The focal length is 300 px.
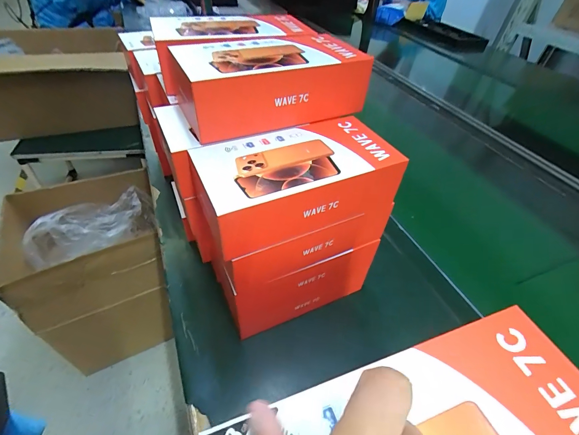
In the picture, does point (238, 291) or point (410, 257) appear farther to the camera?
point (410, 257)

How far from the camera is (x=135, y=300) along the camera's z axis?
940 millimetres

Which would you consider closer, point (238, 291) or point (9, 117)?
point (238, 291)

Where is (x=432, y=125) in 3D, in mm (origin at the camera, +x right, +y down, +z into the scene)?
(484, -310, 1012)

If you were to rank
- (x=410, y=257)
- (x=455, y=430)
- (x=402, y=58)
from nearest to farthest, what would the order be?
(x=455, y=430) → (x=410, y=257) → (x=402, y=58)

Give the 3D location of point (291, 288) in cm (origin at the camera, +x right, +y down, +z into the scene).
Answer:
(0.3, 8.1, 34.2)

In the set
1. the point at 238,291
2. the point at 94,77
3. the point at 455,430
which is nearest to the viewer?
the point at 455,430

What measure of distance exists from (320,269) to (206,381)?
0.185 m

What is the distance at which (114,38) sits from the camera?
1.536 metres

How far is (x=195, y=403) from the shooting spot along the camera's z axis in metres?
0.326

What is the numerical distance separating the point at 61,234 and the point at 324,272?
86.4 centimetres

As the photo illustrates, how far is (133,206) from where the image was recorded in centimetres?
99.1

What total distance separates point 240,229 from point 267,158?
0.230 feet

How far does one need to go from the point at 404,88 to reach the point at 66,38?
5.509ft

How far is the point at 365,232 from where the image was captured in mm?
329

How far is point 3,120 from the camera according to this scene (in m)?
1.314

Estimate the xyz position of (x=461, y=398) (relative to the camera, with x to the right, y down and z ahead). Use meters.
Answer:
(0.079, 0.083, 0.137)

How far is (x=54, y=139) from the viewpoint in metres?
1.358

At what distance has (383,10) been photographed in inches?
67.31

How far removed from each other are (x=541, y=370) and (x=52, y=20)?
2191 mm

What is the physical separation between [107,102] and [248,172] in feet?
4.466

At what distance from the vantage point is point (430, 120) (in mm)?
998

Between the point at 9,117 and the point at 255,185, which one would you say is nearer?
the point at 255,185
